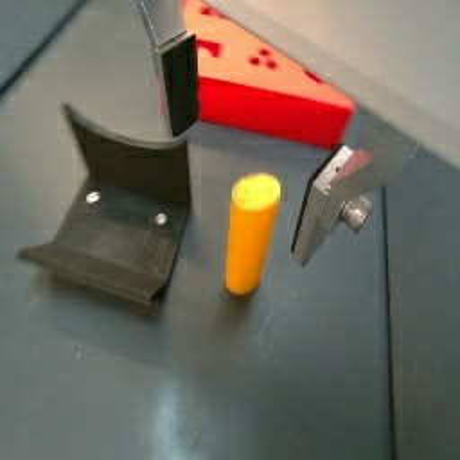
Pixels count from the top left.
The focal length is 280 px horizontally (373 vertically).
depth from camera, the smooth orange-yellow peg vs the red board located at (x=245, y=83): closer
In this shot, the vertical image direction of the smooth orange-yellow peg with respect to the red board located at (x=245, y=83) is down.
